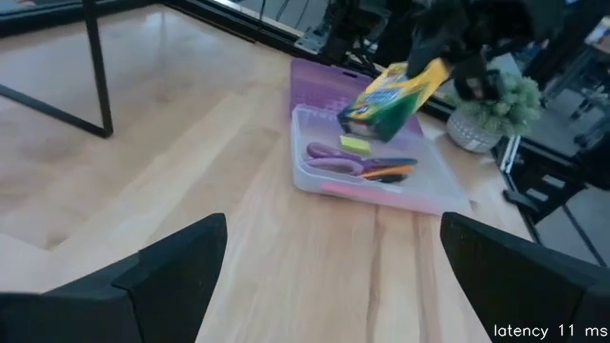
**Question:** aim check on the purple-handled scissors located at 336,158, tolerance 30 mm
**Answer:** No

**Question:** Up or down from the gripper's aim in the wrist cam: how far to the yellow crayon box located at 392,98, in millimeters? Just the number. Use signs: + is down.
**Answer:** -21

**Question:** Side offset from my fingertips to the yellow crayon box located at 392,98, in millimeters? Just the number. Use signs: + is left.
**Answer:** -76

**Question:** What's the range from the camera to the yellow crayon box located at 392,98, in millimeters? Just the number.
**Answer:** 313

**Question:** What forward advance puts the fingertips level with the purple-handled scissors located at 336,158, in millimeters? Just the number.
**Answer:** 264

